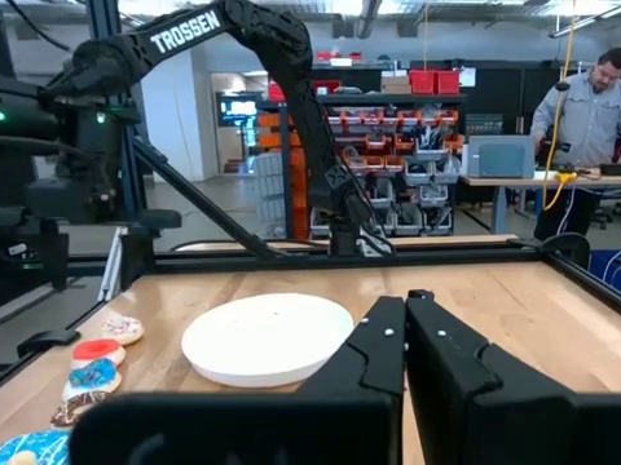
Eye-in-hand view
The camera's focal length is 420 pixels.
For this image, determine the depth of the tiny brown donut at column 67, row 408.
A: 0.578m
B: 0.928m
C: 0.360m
C
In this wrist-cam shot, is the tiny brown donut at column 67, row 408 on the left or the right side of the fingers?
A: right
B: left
B
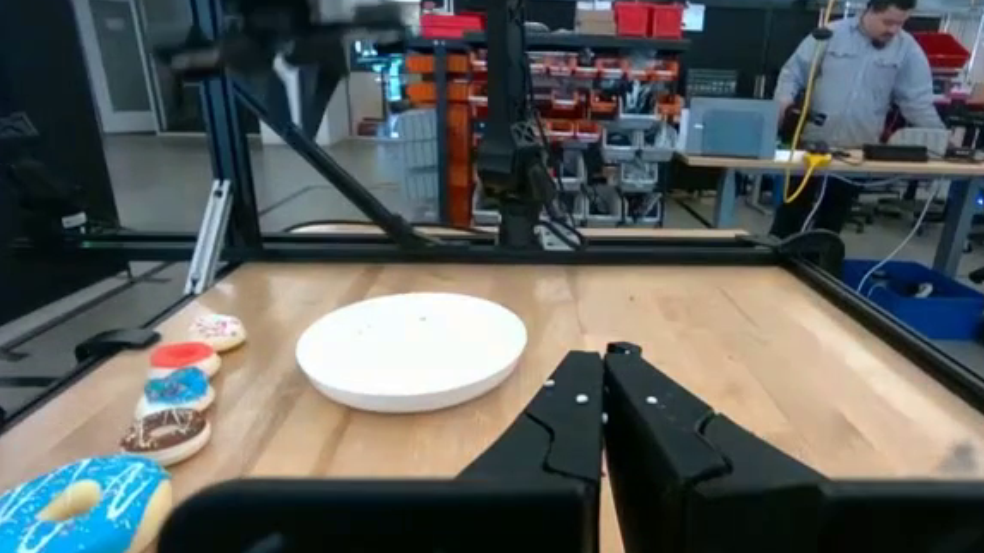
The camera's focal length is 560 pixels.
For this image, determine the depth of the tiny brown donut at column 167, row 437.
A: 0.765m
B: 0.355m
B
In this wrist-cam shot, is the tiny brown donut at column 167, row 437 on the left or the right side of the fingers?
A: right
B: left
B
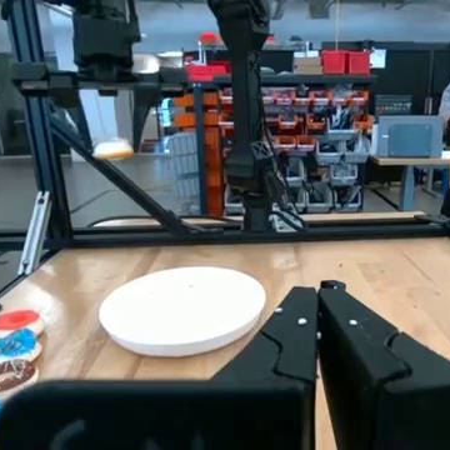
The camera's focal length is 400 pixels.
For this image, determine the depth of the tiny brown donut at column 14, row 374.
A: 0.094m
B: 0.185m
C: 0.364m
C
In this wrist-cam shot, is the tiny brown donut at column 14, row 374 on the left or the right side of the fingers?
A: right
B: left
B
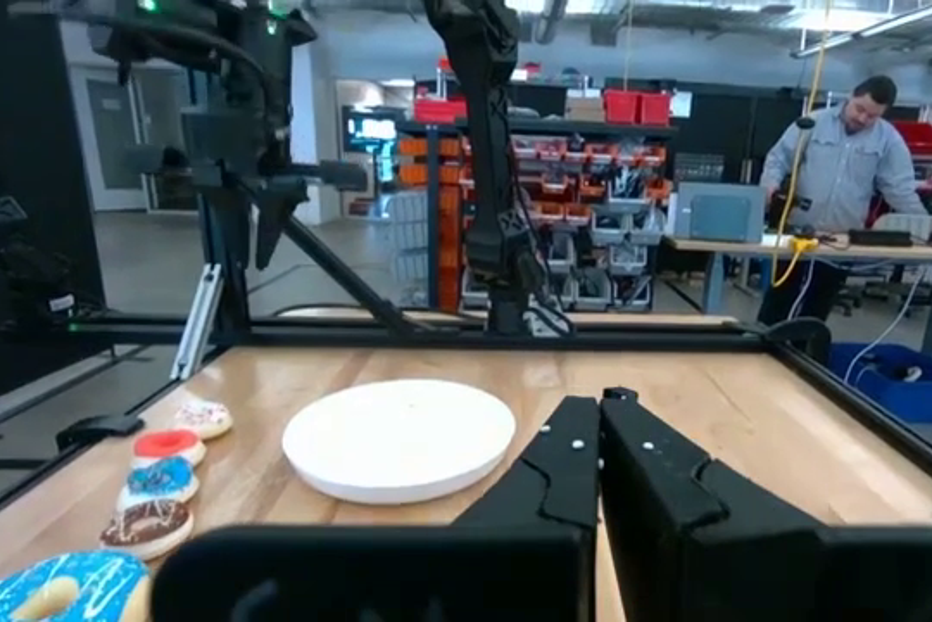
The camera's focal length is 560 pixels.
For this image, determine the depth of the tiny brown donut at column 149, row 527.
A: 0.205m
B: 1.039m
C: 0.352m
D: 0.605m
C
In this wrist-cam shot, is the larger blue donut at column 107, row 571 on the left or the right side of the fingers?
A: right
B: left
B
